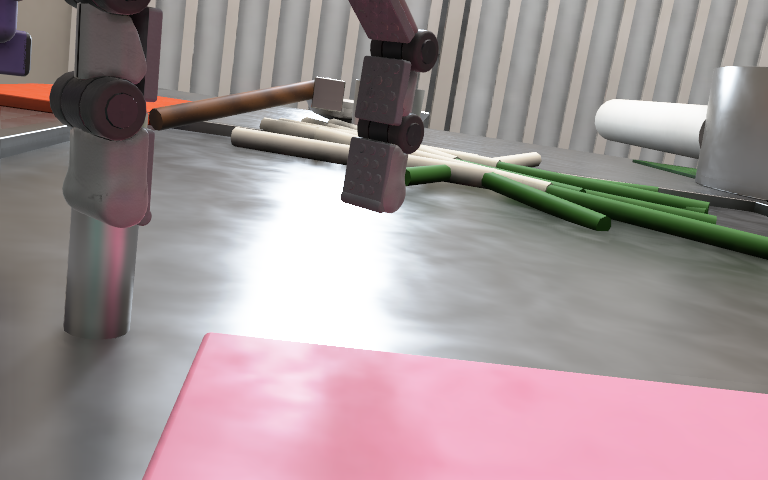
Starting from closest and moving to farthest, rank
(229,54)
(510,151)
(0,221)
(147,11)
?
(147,11)
(0,221)
(510,151)
(229,54)

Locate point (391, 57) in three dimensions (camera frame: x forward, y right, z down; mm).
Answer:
(230, 2, -58)

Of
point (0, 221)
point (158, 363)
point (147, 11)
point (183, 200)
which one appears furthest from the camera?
point (183, 200)

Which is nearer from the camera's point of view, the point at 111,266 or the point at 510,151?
the point at 111,266

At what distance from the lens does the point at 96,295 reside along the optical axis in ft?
0.729

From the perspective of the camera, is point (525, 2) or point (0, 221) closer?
point (0, 221)

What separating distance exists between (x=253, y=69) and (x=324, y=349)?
2.291 meters

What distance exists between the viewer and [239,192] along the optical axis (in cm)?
52.6

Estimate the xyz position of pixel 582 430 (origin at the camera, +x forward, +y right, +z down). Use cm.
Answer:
(17.0, 4.6, 4.4)

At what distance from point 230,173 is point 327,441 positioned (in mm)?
489

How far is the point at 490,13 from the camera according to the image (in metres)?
2.404

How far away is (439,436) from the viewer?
6.15 inches

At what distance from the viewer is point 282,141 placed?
792 millimetres

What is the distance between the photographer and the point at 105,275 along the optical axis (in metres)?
0.221

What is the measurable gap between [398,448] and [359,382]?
3.2cm

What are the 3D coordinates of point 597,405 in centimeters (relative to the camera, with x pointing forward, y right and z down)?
(18.7, 5.5, 4.2)

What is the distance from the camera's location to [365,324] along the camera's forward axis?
0.279 meters

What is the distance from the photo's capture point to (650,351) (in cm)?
30.1

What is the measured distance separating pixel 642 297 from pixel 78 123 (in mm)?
320

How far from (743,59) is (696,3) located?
26.2cm

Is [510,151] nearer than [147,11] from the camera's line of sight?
No

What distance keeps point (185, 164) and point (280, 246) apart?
0.903 feet

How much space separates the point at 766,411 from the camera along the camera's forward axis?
20.1cm
